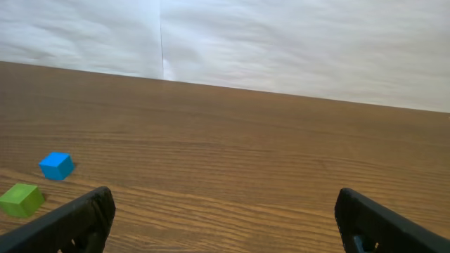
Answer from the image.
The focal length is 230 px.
Operator: If you were aiming the camera, would you swing it left or right to put the green cube at (20, 200) dead centre?
Robot: left
Operator: Which side border of the image, left or right, has less space between it and the green cube at (20, 200)?
Robot: left
